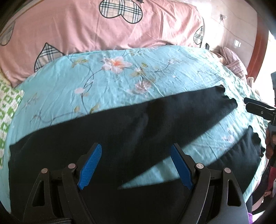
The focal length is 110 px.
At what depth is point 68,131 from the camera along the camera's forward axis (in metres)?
0.188

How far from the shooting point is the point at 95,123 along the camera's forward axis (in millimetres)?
201

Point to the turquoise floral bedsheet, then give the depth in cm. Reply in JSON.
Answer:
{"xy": [120, 77], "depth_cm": 31.3}

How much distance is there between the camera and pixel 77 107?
23.7 centimetres

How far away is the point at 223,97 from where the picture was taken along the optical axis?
0.800 feet

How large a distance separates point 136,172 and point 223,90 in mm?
350

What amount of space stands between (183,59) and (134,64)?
0.767ft

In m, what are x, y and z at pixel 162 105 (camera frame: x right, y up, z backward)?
(0.058, 0.022, -0.226)

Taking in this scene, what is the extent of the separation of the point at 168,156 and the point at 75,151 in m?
0.170

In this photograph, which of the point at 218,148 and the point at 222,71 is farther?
the point at 222,71

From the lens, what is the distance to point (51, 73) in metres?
0.291

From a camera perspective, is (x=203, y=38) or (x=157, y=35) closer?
(x=157, y=35)

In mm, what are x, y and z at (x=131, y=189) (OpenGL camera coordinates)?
(-6, -112, -134)

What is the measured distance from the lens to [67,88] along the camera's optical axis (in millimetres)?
275

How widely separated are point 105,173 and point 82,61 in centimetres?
39.4

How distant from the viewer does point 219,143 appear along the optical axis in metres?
0.167

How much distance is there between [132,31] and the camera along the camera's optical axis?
37.5 cm
